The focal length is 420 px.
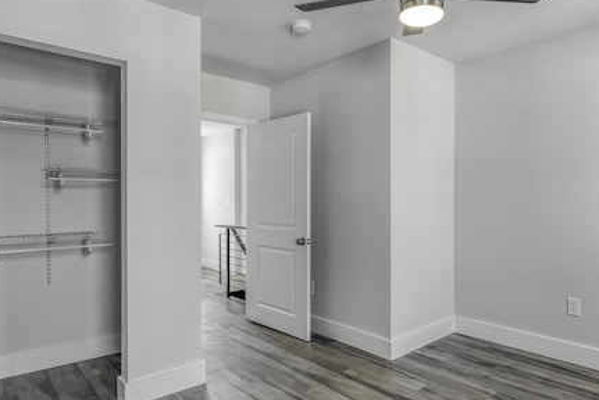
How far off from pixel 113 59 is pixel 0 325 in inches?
80.1

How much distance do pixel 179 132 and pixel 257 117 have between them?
169 cm

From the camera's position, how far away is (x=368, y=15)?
9.33 feet

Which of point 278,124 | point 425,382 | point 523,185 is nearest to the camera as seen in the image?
point 425,382

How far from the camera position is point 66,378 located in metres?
3.09

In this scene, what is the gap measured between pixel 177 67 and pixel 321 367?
2.35 metres

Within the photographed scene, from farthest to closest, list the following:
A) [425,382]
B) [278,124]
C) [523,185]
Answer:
[278,124] → [523,185] → [425,382]

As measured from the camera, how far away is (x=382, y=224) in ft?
10.8

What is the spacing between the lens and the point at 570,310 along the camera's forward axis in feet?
9.85

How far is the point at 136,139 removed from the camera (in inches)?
108

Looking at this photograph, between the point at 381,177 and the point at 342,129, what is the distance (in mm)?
627

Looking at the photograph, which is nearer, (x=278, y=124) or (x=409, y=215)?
(x=409, y=215)

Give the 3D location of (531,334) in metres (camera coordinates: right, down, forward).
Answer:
(1.91, 1.10, 3.23)

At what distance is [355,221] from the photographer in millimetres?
3544

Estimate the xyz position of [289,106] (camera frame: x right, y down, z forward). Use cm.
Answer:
(-8, -94, 428)

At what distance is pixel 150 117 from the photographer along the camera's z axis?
278cm

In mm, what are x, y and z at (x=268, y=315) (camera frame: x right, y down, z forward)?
(-282, 1135, 4108)

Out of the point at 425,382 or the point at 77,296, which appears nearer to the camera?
the point at 425,382

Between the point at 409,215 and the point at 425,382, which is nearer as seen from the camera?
the point at 425,382

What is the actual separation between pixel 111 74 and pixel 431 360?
3.43 metres

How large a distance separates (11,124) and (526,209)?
387 cm

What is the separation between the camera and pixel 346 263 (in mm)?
3619

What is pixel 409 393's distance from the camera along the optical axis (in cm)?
264
